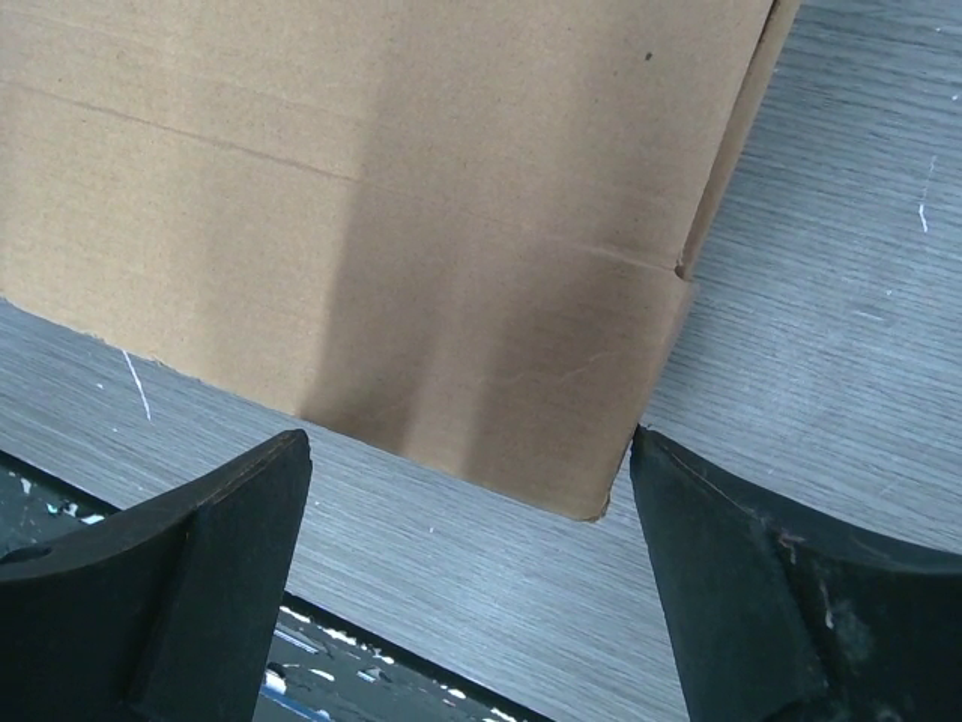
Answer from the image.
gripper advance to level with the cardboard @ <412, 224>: 0.024 meters.
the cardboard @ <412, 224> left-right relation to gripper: Left.
